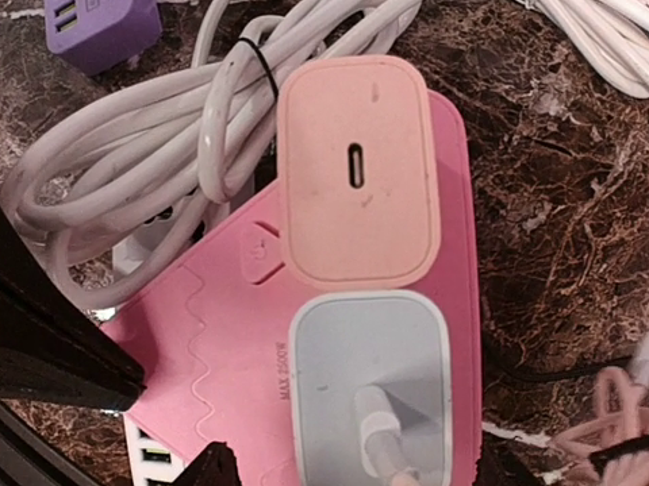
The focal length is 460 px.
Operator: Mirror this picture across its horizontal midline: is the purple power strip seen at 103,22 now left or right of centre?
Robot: Left.
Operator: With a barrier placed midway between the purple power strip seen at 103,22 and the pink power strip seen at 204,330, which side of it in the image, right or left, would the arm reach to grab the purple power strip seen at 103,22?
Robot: Left.
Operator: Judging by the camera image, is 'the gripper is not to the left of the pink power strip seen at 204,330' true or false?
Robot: True.
